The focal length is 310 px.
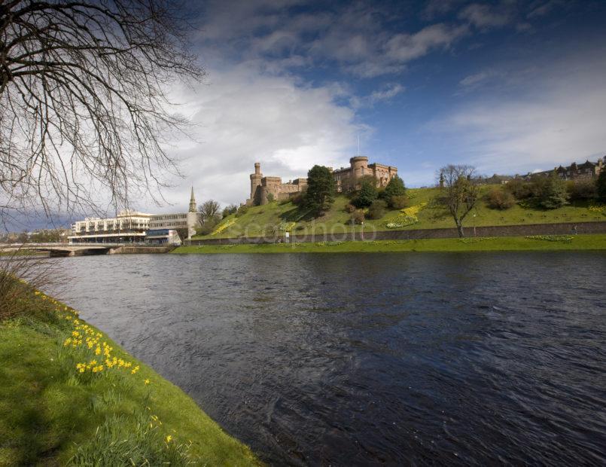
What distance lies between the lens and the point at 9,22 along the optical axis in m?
4.37

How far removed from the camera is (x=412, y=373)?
336 inches

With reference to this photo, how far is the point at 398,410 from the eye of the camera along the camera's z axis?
6832 millimetres

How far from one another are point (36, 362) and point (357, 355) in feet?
26.1

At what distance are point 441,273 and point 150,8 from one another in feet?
84.3

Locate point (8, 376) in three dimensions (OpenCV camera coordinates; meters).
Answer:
(-4.31, 2.09, 4.58)

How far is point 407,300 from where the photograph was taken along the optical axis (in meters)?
16.8

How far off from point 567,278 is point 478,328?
1356 cm

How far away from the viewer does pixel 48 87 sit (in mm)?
5117

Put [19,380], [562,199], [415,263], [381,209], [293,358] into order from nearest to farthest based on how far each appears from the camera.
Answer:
1. [19,380]
2. [293,358]
3. [415,263]
4. [562,199]
5. [381,209]

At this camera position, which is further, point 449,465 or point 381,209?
point 381,209

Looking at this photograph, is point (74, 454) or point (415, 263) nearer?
point (74, 454)

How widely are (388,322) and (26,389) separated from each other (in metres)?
11.6

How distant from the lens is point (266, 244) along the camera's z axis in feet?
248

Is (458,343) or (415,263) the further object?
(415,263)

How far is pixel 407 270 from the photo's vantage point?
2789cm

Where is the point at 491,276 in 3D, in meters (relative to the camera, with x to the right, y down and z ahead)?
(13.66, 3.14, 22.69)

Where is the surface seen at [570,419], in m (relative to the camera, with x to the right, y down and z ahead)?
(5.37, 3.74, 6.28)

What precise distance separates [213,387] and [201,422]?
267 cm

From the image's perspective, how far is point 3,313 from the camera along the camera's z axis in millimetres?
6383

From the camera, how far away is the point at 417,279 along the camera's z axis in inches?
903

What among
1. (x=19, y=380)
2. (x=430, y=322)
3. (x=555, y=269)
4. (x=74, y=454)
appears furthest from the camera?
(x=555, y=269)

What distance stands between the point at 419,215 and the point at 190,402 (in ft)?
229
